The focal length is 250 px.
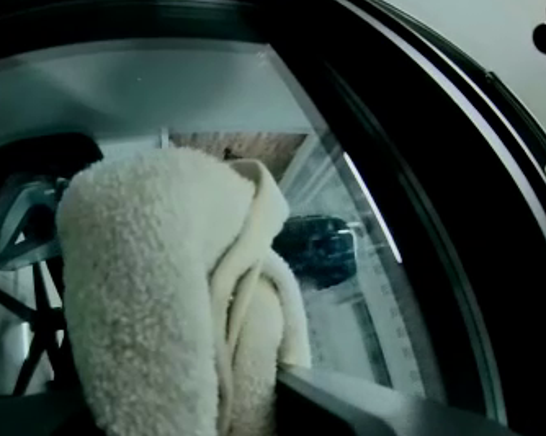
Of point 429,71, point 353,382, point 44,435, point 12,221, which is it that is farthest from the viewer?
point 429,71

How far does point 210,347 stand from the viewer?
6.0cm

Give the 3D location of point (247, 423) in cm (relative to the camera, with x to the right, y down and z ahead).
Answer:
(-0.6, 6.6, 6.5)

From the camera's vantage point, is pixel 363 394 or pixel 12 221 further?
pixel 12 221

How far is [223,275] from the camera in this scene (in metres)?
0.075

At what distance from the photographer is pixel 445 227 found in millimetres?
239

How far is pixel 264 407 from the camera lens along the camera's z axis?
69 mm

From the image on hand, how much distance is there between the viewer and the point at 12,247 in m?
0.165

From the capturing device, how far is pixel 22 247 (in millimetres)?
186

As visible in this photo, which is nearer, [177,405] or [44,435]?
[44,435]

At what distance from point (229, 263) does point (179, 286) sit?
2.3 cm

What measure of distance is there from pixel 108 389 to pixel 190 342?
23 millimetres

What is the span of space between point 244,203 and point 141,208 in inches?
1.51

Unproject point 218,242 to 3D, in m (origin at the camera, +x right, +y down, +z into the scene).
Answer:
(-0.017, 0.008, 0.076)

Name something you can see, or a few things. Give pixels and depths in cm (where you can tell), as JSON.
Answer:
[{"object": "cloth", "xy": [159, 343], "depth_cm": 5.1}, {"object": "window glass", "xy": [388, 288]}]

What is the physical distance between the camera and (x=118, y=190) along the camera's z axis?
2.18 inches

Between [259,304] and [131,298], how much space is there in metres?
0.046

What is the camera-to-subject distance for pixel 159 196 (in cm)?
6.0
